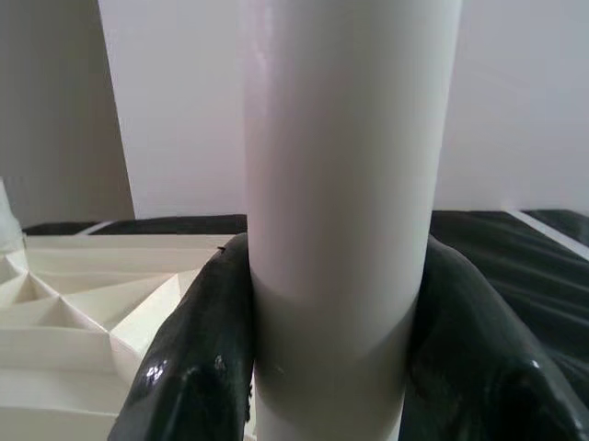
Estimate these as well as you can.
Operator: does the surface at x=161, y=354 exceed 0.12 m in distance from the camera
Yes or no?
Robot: No
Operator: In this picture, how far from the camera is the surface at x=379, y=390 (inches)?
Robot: 3 in
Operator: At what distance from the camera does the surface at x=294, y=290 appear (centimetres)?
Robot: 6 cm
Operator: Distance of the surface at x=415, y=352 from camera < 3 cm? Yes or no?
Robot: No
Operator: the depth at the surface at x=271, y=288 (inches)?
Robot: 3 in
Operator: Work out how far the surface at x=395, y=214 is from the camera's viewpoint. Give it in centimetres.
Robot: 6 cm
